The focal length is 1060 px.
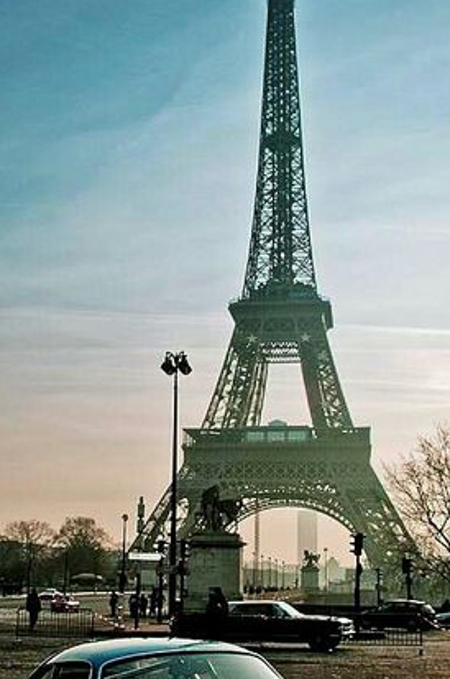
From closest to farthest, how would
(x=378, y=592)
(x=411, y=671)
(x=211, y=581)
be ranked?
(x=411, y=671) < (x=211, y=581) < (x=378, y=592)

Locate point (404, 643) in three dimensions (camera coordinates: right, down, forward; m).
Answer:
(5.92, 9.99, 34.30)

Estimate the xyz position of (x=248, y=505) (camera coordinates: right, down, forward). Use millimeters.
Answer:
(1578, 10974, 69348)

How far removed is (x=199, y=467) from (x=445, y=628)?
22972mm

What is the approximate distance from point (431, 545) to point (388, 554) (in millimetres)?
2909

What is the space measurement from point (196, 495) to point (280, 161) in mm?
25895

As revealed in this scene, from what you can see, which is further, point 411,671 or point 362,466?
point 362,466

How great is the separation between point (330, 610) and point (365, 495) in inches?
602

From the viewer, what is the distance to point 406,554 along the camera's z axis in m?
60.0

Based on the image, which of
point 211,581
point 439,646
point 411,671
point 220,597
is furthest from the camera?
point 211,581

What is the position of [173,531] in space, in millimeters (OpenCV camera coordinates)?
(-1745, 6494, 35332)

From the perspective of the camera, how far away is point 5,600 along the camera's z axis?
76229 millimetres

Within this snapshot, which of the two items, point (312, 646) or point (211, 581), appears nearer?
point (312, 646)

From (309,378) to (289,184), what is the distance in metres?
14.8

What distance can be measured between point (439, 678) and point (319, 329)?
5196 cm

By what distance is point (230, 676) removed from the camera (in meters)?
5.83

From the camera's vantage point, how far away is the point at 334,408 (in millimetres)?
69218

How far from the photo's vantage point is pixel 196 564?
42.2 metres

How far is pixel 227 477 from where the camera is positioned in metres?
66.1

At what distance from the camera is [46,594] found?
76575 mm

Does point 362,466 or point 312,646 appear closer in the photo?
point 312,646

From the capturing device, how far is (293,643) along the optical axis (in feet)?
105

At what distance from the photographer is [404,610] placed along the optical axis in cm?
4275
